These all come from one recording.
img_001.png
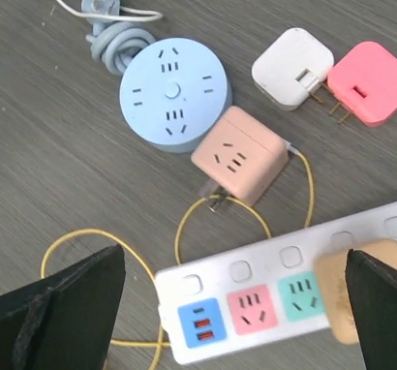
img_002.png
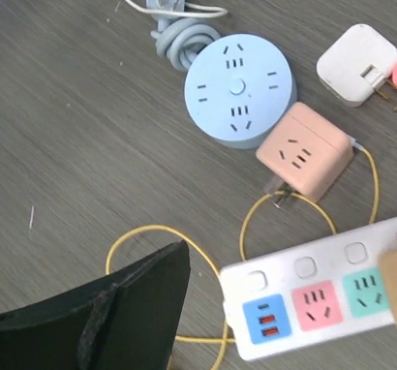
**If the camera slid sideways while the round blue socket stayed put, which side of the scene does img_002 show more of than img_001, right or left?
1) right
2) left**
2

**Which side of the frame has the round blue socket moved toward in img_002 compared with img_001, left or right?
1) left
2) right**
2

